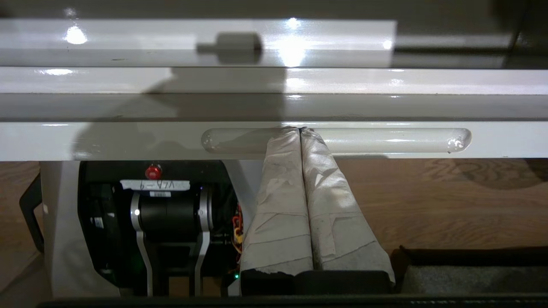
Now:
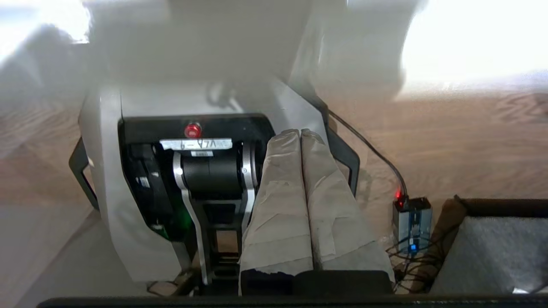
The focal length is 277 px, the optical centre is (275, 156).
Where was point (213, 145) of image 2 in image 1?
[172, 186]
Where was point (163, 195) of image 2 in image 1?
[116, 237]
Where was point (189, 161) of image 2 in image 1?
[147, 202]
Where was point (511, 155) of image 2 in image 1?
[442, 208]
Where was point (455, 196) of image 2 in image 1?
[400, 246]
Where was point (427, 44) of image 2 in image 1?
hidden
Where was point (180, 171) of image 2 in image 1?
[137, 212]
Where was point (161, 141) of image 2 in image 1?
[121, 181]
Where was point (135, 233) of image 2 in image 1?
[80, 277]
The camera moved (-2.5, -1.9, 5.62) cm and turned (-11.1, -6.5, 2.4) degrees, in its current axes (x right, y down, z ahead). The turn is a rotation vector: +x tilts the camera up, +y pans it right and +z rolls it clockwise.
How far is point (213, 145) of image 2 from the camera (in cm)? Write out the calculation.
In image 1: (172, 186)
Lens distortion: small
With the camera's turn undone = (172, 186) rotated by (11.1, 6.5, -2.4) degrees = (207, 136)
Parallax in y = 136 − 145 = -9 px, too small to triangulate
Depth by eye ≈ 48.7 cm
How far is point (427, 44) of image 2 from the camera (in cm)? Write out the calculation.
In image 1: hidden, so can't triangulate
Depth by eye ≈ 59.0 cm
